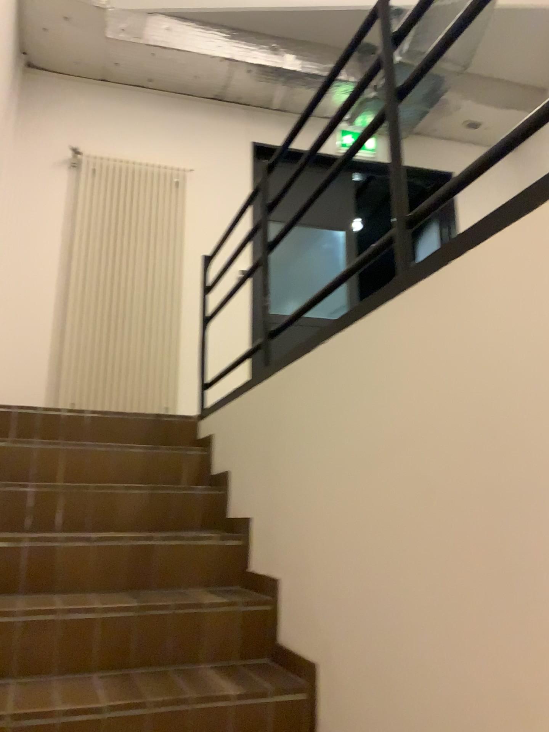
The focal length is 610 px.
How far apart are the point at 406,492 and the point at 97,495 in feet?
4.78

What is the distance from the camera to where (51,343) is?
4113mm

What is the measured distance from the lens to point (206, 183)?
4.76 metres

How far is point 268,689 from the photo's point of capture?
5.23 ft

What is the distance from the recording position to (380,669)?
1.30 m

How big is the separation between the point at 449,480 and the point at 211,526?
4.62 feet

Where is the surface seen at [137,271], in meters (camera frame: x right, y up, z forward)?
(-0.98, 0.62, 4.38)

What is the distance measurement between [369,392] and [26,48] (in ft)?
13.9

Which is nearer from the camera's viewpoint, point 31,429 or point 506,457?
point 506,457

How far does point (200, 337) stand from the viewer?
127 inches

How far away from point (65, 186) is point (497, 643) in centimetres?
427

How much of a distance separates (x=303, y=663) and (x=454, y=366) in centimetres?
96

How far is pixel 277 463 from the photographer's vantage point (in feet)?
6.43

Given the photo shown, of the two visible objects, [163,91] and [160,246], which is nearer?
[160,246]

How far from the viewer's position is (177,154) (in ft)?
15.5

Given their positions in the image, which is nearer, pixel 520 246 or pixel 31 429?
pixel 520 246

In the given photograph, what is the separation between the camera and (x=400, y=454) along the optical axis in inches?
52.8

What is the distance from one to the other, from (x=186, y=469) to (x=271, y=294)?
217cm

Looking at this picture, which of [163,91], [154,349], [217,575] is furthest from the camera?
[163,91]

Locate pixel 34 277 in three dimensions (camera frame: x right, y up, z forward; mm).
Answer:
(-1651, 558, 4219)

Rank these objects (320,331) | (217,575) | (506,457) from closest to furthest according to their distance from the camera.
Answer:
(506,457) → (320,331) → (217,575)

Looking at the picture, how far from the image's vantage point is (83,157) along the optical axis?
4.50 meters

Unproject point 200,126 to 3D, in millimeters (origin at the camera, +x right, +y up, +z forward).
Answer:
(-587, 1865, 4902)
